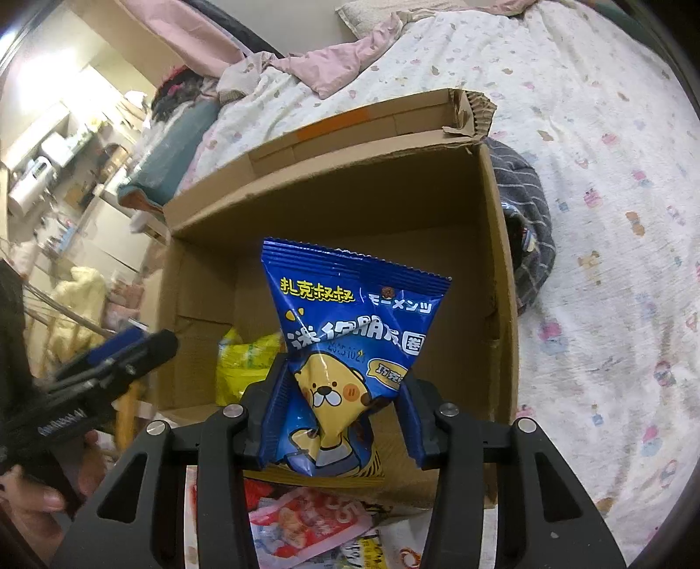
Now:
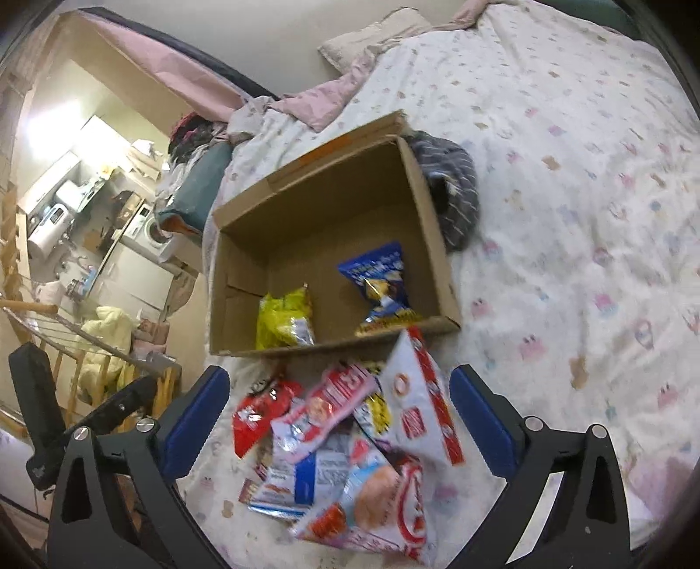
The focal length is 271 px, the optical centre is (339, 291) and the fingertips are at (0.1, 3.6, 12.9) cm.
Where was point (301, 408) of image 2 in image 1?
[272, 512]
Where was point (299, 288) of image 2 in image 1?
[275, 333]
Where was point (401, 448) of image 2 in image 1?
out of view
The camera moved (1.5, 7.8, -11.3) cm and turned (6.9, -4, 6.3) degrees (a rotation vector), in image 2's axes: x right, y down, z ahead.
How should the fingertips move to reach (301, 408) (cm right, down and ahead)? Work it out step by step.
In image 1: (272, 512)
Lens distortion: too large to triangulate
Depth ≈ 24.5 cm
Right of the camera ≈ -3.7 cm
Down from the camera ≈ 11.4 cm
From the fingertips = (right, down, depth) - fingertips = (-3.7, 11.4, 24.5) - (0.1, 3.6, 12.9) = (-3.8, 7.8, 11.6) cm
Is that point where the fingertips would close? no
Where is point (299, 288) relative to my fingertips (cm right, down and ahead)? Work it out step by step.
In image 1: (275, 333)
Lens distortion: small
Corrected for the turn = (275, 333) rotated by (-6.9, 4, -6.3) degrees = (300, 372)
Shift in y = 372 - 288 = 84 px
Pixels from centre = 372 - 291 = 81 px
Depth = (focal length * move down - pixels from centre * move ahead) / shift = (271 * 7.8 - 81 * (-11.3)) / 84 = (2113.8 - (-915.3)) / 84 = 3029.1 / 84 = 36.1 cm
Right of the camera = (x - centre x) * depth / focal length = (299 - 339) * 36.1 / 271 = -5.3 cm
Down from the camera = (y - centre y) * depth / focal length = (288 - 291) * 36.1 / 271 = -0.4 cm
From the fingertips = (right, down, depth) - fingertips = (-5.3, -0.4, 36.1) - (0.1, 3.6, 12.9) = (-5.4, -4.0, 23.2) cm
Is that point where the fingertips would close? no
